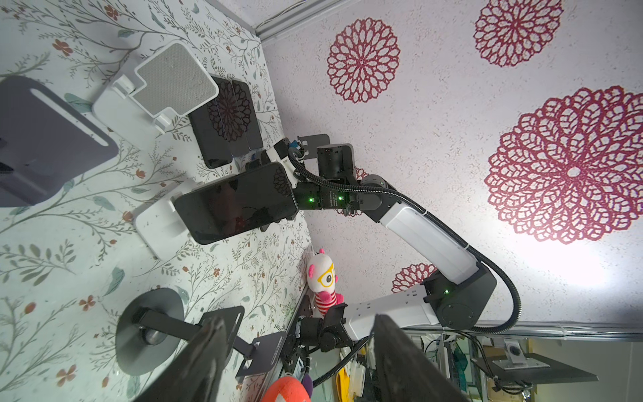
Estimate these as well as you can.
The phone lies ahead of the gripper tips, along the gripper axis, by nineteen centimetres.
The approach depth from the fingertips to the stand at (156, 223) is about eighteen centimetres.
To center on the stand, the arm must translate left.
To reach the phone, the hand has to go left.
